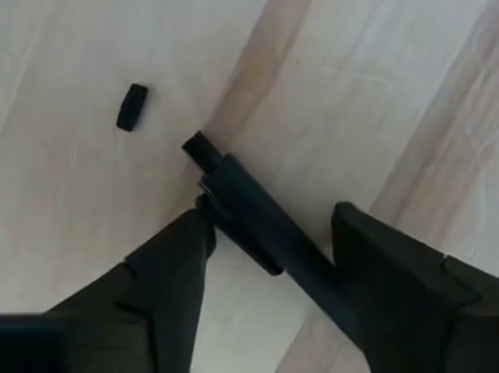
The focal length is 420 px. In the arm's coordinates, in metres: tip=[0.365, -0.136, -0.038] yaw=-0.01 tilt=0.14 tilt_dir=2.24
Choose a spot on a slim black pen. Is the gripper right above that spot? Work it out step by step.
Slim black pen: at (241, 201)
Spot straight below the gripper: (262, 220)
Offset right in the image: about -0.005 m
Offset up in the image: about 0.008 m
Image right, in the arm's axes = (cos(yaw), sin(yaw)) = (cos(-0.01), sin(-0.01)) = (1.000, -0.010)
Image up, in the arm's axes = (-sin(yaw), cos(yaw)) = (0.010, 1.000)
Move = offset right * image right + offset up * image up = -0.005 * (1.000, -0.010) + 0.008 * (0.010, 1.000) = (-0.005, 0.008) m
New position = tip + move = (0.365, -0.136) + (-0.005, 0.008) = (0.360, -0.128) m
Distance to move = sqrt((-0.005)^2 + 0.008^2) = 0.009 m
Lined up (within 0.02 m)? 0.009 < 0.02, so yes
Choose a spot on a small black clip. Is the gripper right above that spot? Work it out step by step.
Small black clip: at (132, 106)
Spot straight below the gripper: (262, 220)
Offset right in the image: about -0.031 m
Offset up in the image: about 0.031 m
Image right, in the arm's axes = (cos(yaw), sin(yaw)) = (cos(-0.01), sin(-0.01)) = (1.000, -0.010)
Image up, in the arm's axes = (-sin(yaw), cos(yaw)) = (0.010, 1.000)
Move = offset right * image right + offset up * image up = -0.031 * (1.000, -0.010) + 0.031 * (0.010, 1.000) = (-0.031, 0.031) m
New position = tip + move = (0.365, -0.136) + (-0.031, 0.031) = (0.334, -0.105) m
Distance to move = sqrt((-0.031)^2 + 0.031^2) = 0.044 m
Lined up (within 0.02 m)? 0.044 >= 0.02, so no
